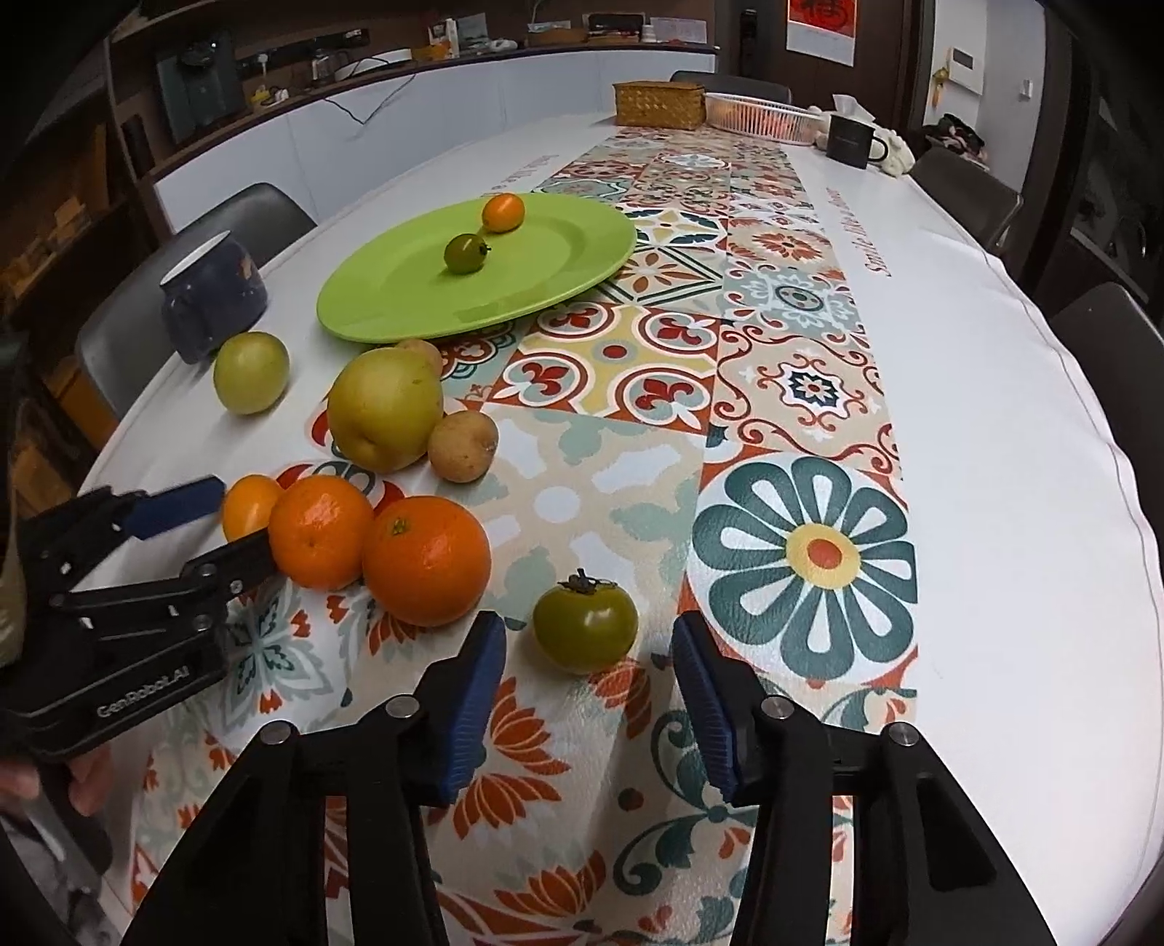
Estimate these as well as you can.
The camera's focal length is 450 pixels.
Query: Is the plate @ <393, 290> closer to the image's left edge than to its right edge?
Result: yes
Query: Which side of the plate @ <393, 290> do I nudge, left or right, so it ends up closer to the middle of the image?
Result: left
